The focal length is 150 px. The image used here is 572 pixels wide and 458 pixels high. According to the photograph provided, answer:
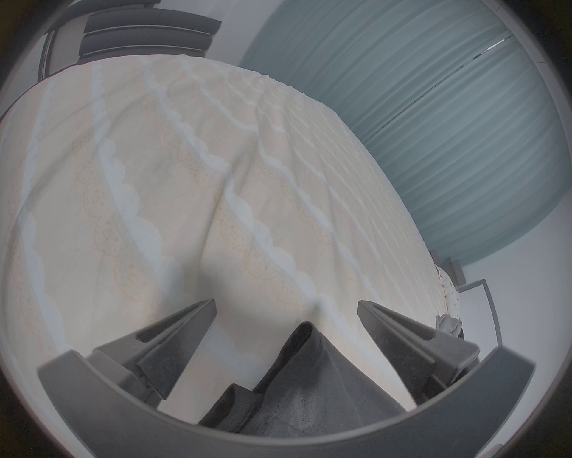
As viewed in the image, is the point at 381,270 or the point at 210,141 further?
the point at 381,270

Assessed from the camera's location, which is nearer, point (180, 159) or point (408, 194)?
point (180, 159)

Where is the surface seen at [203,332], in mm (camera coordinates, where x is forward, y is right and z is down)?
(68, -44, 56)

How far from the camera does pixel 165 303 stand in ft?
0.210

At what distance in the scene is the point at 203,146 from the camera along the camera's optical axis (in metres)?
0.125

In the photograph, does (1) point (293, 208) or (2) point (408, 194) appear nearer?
(1) point (293, 208)

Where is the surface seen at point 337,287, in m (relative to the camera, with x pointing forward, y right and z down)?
(0.148, 0.054, 0.060)

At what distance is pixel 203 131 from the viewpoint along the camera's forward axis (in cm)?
13.4

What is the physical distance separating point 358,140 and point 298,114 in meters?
0.706

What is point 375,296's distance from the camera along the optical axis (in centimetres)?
18.7

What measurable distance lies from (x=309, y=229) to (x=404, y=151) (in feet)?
4.907

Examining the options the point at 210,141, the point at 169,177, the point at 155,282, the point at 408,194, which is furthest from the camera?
the point at 408,194

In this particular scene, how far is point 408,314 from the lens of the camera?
246 millimetres

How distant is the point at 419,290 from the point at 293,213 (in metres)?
0.500

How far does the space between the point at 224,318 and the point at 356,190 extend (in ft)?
1.080

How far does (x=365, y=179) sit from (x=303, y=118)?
0.814 feet

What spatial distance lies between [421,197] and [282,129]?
156.2 centimetres

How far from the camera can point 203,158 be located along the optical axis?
11.9 cm

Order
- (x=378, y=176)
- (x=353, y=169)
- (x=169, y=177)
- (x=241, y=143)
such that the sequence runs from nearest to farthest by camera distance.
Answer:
1. (x=169, y=177)
2. (x=241, y=143)
3. (x=353, y=169)
4. (x=378, y=176)

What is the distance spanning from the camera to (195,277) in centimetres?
8.0

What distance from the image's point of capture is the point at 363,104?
1.025 meters

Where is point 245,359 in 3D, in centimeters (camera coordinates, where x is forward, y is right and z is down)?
(7.5, -2.5, 8.0)

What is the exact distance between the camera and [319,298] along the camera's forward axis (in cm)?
12.9
